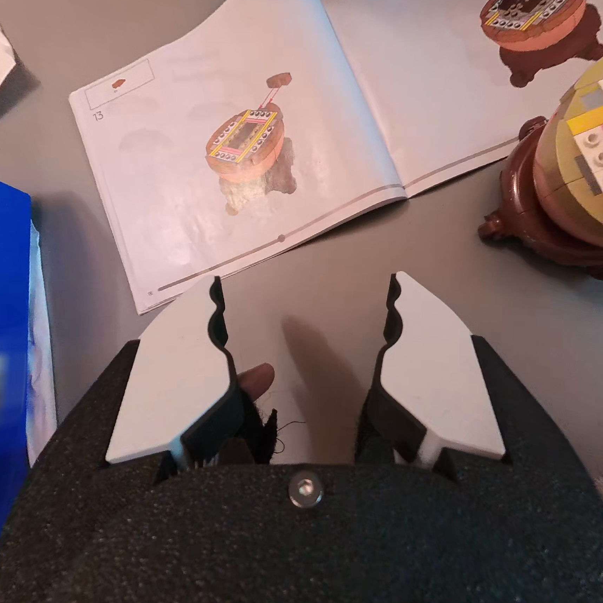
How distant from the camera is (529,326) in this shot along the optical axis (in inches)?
6.31

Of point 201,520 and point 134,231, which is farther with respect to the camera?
point 134,231

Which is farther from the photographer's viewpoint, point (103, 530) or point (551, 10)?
point (551, 10)

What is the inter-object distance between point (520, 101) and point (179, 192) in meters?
0.224

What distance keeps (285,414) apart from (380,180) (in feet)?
0.509

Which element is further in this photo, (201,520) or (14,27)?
(14,27)

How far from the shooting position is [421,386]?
7.2 cm

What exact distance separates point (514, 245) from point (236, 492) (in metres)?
0.188

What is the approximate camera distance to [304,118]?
17.5cm

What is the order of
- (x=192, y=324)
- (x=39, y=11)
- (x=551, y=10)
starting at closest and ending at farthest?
(x=192, y=324)
(x=551, y=10)
(x=39, y=11)

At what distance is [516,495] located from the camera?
2.06 inches

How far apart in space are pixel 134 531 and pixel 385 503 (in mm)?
41

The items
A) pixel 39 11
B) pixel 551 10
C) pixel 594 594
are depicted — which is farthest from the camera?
pixel 39 11

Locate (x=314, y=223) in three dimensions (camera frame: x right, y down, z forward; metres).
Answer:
(0.008, -0.050, 0.176)

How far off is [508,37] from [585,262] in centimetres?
14.6

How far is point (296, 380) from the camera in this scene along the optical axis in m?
0.181

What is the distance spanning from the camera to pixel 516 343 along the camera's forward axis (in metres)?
0.161

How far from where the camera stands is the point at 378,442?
0.060m

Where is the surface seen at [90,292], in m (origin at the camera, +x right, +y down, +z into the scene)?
(-0.151, -0.007, 0.205)

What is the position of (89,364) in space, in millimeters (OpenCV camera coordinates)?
(-149, 44, 203)

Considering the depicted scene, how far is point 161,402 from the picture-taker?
7.1 centimetres

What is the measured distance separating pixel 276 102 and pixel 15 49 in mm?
227

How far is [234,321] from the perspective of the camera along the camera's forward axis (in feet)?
0.618
